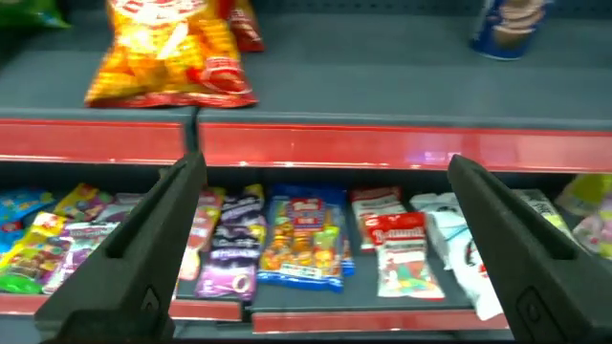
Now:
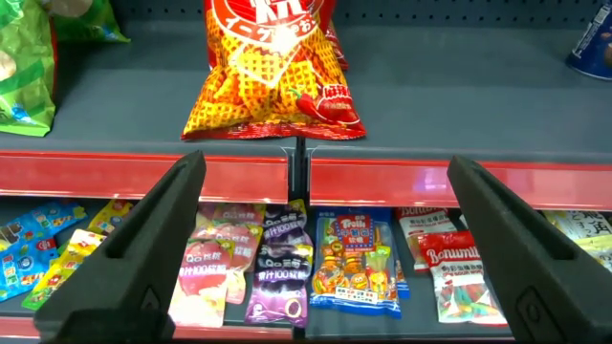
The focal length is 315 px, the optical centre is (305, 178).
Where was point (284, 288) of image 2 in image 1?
[234, 265]
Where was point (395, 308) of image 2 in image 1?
[337, 283]
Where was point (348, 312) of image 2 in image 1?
[293, 287]
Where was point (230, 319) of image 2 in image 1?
[182, 294]
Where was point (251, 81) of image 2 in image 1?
[139, 53]
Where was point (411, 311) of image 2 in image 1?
[353, 286]
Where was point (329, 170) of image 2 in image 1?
[219, 133]
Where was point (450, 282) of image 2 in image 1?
[392, 259]
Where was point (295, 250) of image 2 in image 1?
[248, 231]
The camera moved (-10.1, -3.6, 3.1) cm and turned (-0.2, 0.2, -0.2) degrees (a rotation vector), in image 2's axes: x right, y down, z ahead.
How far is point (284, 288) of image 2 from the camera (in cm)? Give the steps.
Match in image 1: (234, 265)
Lens distortion: small
With the camera's turn undone = (234, 265) rotated by (0.2, -0.2, 0.2) degrees = (233, 264)
Shift in x = 233 - 284 = -51 px
Pixels from centre = 233 - 305 = -72 px
Depth = (focal length × move right - pixels from centre × move ahead) / shift = (315 × (-10.1) - (-72) × 3.1) / (-51) = (-3181.5 - (-223.2)) / (-51) = -2958.3 / (-51) = 58.0 cm
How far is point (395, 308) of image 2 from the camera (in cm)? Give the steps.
Match in image 1: (337, 283)
Lens distortion: small
With the camera's turn undone = (337, 283) rotated by (0.2, -0.2, 0.2) degrees = (335, 282)
Shift in x = 335 - 395 = -60 px
Pixels from centre = 335 - 305 = 30 px
Depth = (focal length × move right - pixels from centre × move ahead) / shift = (315 × (-10.1) - 30 × 3.1) / (-60) = (-3181.5 - 93) / (-60) = -3274.5 / (-60) = 54.6 cm
